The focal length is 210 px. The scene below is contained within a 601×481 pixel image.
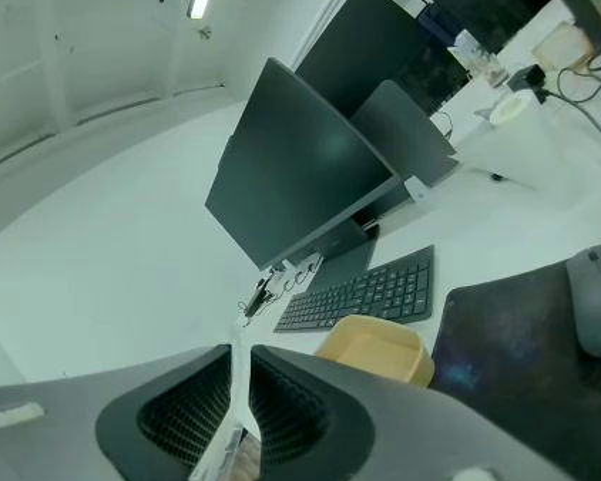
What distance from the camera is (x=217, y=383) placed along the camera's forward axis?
0.273ft

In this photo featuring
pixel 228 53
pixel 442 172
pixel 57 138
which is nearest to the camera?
pixel 442 172

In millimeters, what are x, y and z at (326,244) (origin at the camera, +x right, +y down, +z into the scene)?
(75, 10, 620)

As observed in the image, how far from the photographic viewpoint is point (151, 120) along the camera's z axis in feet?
6.212

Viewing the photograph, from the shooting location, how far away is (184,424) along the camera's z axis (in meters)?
0.059

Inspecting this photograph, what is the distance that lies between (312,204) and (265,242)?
224 millimetres

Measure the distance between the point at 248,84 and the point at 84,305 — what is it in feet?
10.819

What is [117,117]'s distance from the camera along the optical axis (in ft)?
5.471

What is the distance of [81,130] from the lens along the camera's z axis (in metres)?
1.378

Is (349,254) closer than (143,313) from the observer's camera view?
Yes

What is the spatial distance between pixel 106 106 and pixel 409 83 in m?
2.990

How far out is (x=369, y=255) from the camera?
49.7cm

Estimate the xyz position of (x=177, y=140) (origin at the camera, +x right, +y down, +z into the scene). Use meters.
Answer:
(-1.276, -1.110, 1.942)

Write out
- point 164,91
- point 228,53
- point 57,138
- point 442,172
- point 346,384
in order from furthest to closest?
point 228,53 > point 164,91 > point 57,138 > point 442,172 > point 346,384

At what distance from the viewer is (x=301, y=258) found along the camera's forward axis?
0.864m

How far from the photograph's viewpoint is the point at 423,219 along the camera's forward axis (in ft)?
1.434

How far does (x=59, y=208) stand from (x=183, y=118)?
1715 mm

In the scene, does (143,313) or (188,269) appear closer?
(143,313)

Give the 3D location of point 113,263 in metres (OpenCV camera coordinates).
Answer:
(-1.380, 0.179, 1.217)

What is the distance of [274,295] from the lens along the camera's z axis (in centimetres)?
82.2

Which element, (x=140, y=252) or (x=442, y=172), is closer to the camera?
(x=442, y=172)

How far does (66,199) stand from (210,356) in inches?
86.48

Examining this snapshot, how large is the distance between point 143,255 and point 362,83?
1706mm
